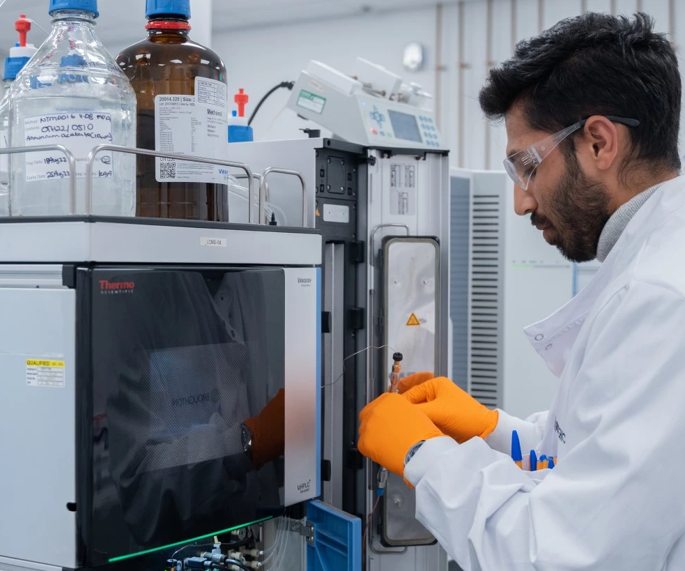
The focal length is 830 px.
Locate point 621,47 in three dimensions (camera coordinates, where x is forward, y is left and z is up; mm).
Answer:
(1026, -345, 295)

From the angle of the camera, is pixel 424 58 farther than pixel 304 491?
Yes

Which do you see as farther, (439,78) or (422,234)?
(439,78)

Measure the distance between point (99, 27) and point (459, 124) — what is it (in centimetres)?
225

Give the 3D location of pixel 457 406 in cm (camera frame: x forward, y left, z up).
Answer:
(137, -19, -20)

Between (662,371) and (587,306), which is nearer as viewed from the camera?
(662,371)

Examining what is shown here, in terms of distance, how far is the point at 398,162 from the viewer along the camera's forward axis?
1634mm

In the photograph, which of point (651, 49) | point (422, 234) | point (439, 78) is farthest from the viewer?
point (439, 78)

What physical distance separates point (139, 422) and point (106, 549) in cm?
13

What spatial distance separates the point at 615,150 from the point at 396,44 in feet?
12.6

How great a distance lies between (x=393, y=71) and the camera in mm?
4690

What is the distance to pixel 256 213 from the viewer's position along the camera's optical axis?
139 centimetres

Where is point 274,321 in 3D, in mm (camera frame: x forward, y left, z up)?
(1062, 86, -46)

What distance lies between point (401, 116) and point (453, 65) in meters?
2.80

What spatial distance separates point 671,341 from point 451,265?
1.53m

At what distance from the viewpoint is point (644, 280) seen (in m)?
0.89

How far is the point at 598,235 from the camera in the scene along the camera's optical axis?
108cm

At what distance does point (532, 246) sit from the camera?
2576 millimetres

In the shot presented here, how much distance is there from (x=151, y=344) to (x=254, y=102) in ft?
14.0

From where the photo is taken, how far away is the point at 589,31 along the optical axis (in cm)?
106

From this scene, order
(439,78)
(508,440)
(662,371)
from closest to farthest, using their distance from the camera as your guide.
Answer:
(662,371)
(508,440)
(439,78)

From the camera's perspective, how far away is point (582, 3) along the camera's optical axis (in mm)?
4154

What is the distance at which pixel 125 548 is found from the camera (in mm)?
883
